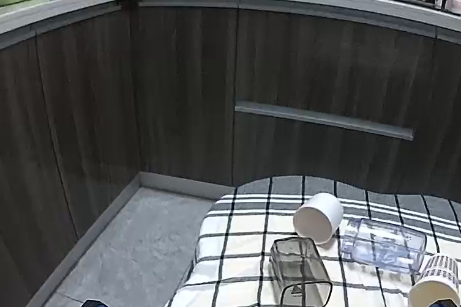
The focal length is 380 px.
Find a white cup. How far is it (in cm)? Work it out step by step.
Pixel: (318, 219)
Edge pixels: (302, 205), (336, 229)
Size in the image = sqrt((336 - 302)^2 + (229 - 205)^2) = 42 px
True size: about 6.4 cm
Distance = focal length * true size / size in the image = 380 * 6.4 / 42 = 57.9 cm
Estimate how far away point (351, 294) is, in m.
0.515
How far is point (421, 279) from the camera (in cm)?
47.0
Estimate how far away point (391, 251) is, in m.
0.525
